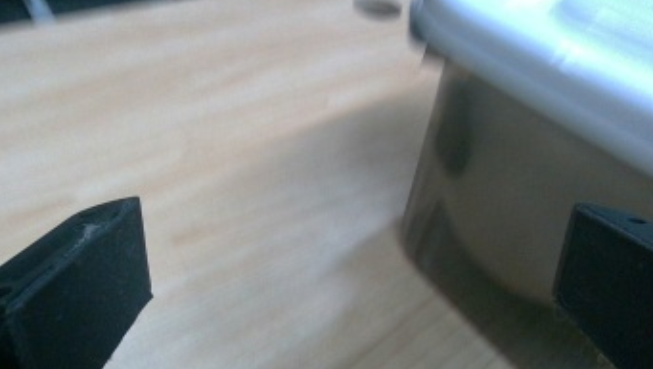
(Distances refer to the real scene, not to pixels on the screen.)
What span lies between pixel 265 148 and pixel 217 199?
0.05 m

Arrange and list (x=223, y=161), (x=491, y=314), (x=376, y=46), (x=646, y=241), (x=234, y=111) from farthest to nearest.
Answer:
(x=376, y=46) > (x=234, y=111) > (x=223, y=161) > (x=491, y=314) > (x=646, y=241)

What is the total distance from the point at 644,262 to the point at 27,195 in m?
0.26

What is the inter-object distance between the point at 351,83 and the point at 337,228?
0.14 meters

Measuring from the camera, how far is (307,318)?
0.19 meters

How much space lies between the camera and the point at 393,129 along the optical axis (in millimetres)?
297

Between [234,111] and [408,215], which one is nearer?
[408,215]

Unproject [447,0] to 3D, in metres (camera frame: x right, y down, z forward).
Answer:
(0.037, -0.057, 0.131)

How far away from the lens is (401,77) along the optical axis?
1.126 feet

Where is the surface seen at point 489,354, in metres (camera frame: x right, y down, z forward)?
(0.076, 0.080, 0.193)

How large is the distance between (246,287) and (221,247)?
0.03 meters

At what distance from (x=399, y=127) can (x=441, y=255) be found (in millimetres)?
123

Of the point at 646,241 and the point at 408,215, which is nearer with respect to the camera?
the point at 646,241

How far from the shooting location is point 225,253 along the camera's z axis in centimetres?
21.2

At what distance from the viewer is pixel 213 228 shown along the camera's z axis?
221 mm

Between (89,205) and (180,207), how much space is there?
4.9cm

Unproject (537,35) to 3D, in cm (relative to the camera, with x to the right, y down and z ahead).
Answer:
(6.2, -4.4, 12.5)

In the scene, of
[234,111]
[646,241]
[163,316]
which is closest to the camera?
[646,241]

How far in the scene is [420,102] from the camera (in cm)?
32.3

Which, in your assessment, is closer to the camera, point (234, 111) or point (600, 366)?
point (600, 366)

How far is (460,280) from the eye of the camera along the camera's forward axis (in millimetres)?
202

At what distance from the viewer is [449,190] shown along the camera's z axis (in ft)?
0.61

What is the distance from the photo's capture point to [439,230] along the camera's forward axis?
198 millimetres
